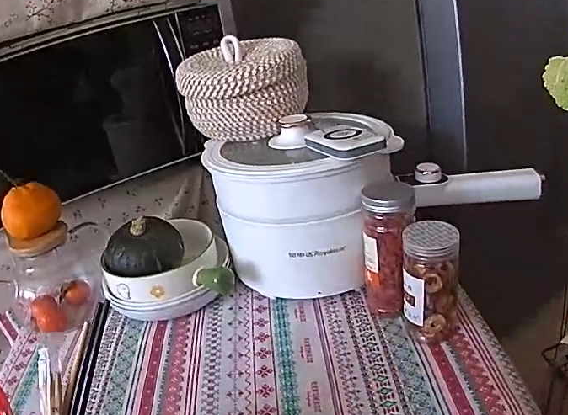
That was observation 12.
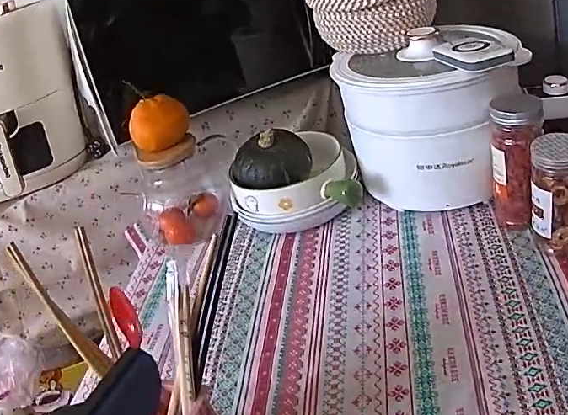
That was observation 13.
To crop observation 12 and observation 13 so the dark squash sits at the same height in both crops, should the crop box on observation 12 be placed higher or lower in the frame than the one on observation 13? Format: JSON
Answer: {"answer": "lower"}
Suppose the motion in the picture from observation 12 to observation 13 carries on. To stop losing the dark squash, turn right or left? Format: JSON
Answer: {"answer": "right"}
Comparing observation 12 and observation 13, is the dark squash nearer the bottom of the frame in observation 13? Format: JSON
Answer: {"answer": "no"}
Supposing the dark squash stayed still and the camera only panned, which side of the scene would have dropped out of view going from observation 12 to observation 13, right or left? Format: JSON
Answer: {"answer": "right"}
